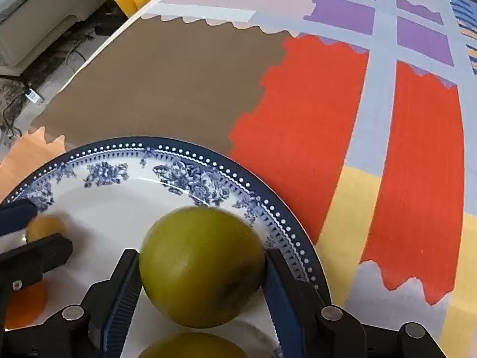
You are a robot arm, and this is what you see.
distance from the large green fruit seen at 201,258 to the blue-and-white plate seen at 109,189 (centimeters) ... 9.2
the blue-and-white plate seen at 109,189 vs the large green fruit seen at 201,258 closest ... large green fruit
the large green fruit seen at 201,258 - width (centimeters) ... 4.6
